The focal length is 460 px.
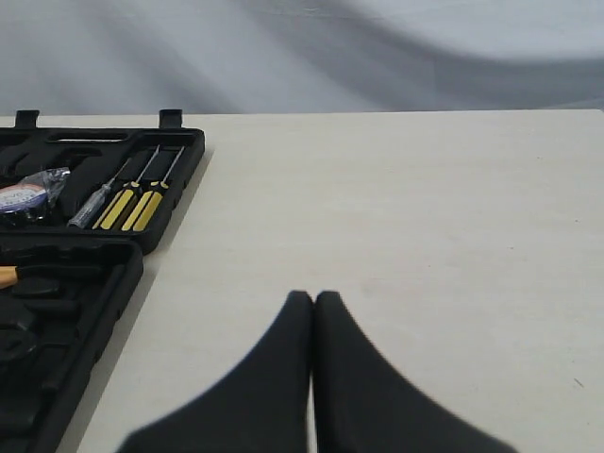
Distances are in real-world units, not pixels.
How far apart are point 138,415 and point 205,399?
9.67 inches

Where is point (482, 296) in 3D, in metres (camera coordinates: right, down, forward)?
(0.134, 0.066, 0.346)

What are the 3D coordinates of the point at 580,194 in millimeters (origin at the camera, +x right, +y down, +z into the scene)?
(268, -12, 449)

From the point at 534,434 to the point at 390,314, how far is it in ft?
0.363

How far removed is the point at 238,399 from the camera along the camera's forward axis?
67 millimetres

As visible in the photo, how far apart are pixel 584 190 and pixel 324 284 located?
0.283 meters

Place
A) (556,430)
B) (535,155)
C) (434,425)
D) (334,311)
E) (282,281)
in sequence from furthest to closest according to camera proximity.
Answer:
(535,155) > (282,281) > (556,430) > (334,311) > (434,425)

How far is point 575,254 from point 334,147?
268mm

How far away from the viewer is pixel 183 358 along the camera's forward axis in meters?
0.310

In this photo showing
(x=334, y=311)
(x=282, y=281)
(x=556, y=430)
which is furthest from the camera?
(x=282, y=281)

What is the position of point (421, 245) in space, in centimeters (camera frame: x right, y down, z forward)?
(10.2, 3.3, 39.5)

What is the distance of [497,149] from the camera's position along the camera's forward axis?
52.7 centimetres

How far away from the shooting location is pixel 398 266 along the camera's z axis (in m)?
0.376

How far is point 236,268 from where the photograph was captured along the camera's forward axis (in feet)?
1.248

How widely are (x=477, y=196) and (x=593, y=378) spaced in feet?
0.661

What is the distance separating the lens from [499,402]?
27.8 centimetres

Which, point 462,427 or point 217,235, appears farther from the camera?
point 217,235

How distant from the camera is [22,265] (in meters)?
0.362

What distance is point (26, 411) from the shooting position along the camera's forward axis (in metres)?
0.259

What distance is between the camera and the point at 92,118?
1.992 feet

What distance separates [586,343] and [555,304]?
0.116 feet

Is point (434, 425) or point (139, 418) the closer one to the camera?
point (434, 425)

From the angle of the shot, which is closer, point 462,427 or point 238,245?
point 462,427
